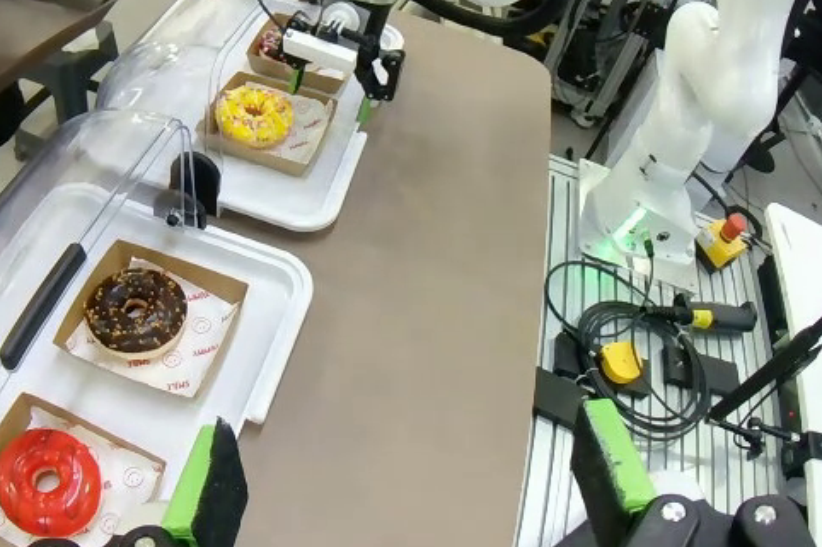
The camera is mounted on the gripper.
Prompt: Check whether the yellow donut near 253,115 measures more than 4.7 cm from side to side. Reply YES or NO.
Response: YES

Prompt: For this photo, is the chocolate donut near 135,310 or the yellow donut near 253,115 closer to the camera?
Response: chocolate donut

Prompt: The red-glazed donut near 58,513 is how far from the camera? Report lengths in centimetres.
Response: 40.5

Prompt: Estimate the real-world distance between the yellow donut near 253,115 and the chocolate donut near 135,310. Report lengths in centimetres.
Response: 30.1

